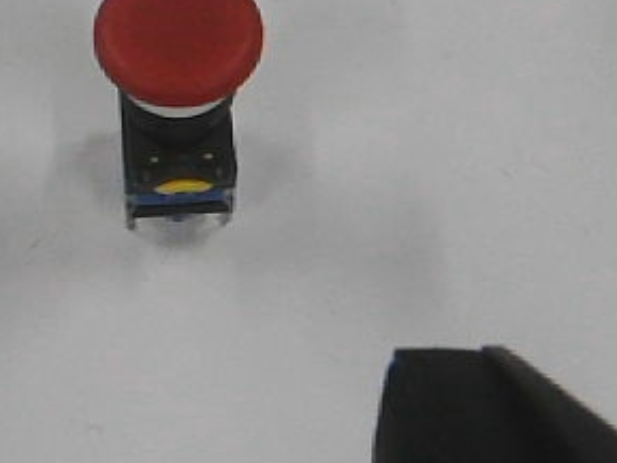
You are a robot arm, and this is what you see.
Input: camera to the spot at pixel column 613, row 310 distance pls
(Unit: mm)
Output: Looks like 307 mm.
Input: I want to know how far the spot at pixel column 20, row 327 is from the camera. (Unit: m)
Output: It's roughly 0.279 m from the lens.
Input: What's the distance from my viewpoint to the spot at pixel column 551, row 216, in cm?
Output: Approximately 31.6 cm.
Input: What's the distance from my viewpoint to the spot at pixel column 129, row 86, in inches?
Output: Maybe 9.0 in.
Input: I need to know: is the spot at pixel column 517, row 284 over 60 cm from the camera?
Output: no
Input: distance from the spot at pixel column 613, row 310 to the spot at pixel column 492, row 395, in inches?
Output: Approximately 8.3 in.
